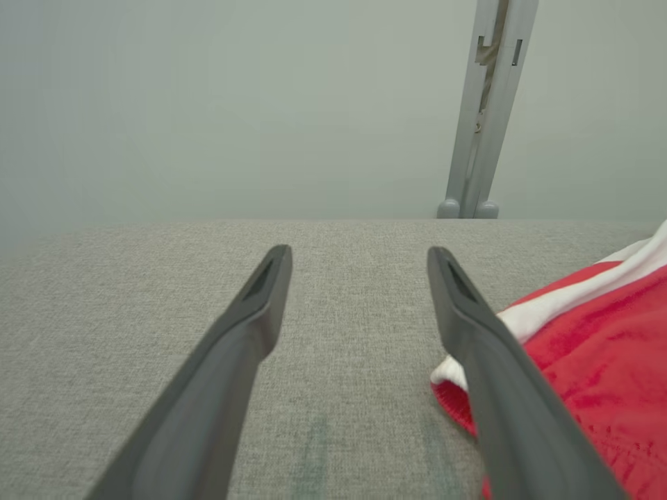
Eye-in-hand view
Compute the depth of the garment at pixel (654, 361) in camera coordinates. Measure in mm. Roughly is fine.
136 mm

In this image, which is closer: point (398, 274) or point (229, 142)?
point (398, 274)

I'm trying to figure out if point (187, 335) or point (382, 246) is closer to the camera. Which?
point (187, 335)

How far from the camera would you say point (494, 29) is in mm? Roughly is fine.
450 mm

Can you tell how far point (12, 303) is from the camera in mm? Roughly is fine.
232 mm

